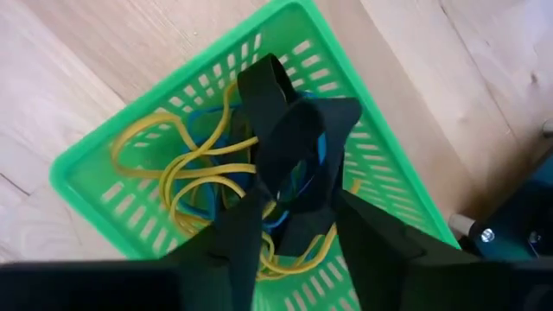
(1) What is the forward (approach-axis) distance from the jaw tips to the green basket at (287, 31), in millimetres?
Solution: Around 29 millimetres.
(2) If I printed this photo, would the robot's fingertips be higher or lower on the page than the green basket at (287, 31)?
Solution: Lower.
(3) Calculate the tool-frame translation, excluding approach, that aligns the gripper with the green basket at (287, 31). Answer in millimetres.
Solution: Left 6 millimetres, up 63 millimetres.
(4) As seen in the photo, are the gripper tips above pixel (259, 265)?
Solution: Yes.
